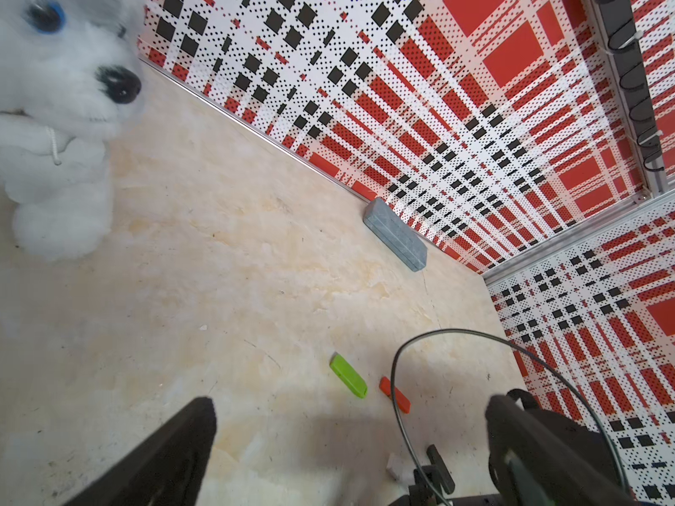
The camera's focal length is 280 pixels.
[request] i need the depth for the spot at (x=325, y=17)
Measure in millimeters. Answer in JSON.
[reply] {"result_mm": 397}
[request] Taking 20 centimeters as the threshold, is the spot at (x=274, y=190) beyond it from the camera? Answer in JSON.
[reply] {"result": true}
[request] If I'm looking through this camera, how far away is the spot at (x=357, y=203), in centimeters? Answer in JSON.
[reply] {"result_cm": 58.3}
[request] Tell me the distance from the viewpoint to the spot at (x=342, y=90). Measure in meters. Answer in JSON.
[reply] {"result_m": 0.480}
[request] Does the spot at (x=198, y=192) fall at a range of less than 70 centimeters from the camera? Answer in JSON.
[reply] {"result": true}
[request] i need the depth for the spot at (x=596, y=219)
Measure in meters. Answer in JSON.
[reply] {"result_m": 0.746}
